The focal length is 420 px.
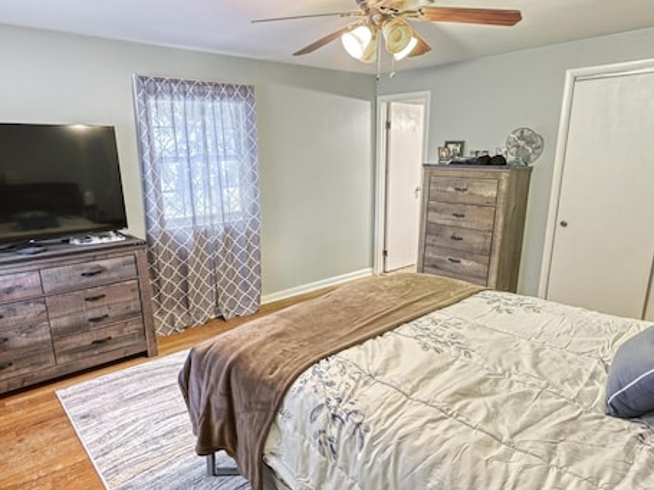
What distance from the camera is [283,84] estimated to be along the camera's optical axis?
3979 millimetres

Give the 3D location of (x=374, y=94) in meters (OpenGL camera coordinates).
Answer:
(0.52, 1.68, -4.78)

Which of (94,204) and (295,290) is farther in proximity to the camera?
(295,290)

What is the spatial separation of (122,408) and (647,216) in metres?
3.83

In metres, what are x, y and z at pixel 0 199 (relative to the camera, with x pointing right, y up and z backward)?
(-2.01, 0.28, -2.51)

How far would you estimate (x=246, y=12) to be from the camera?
247 cm

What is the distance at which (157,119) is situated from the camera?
3.23m

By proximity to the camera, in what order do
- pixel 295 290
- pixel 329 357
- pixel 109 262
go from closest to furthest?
pixel 329 357
pixel 109 262
pixel 295 290

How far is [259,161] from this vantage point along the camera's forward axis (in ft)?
12.8

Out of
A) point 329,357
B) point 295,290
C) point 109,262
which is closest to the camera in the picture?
point 329,357

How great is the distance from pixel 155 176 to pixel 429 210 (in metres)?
2.37

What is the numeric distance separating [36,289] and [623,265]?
417 cm

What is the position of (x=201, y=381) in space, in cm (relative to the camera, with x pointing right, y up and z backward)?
(-54, -58, -172)

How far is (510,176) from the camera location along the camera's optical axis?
337 centimetres

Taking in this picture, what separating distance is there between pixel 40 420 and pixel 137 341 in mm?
785

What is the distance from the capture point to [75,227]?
2816 millimetres

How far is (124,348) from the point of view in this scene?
292 cm

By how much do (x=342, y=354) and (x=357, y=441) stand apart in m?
0.41

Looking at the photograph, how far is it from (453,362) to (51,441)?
2137 mm

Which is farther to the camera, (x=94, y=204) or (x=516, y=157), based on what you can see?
(x=516, y=157)

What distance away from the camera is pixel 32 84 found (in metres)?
2.73

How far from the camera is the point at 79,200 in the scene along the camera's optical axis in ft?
9.23

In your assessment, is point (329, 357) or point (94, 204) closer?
point (329, 357)
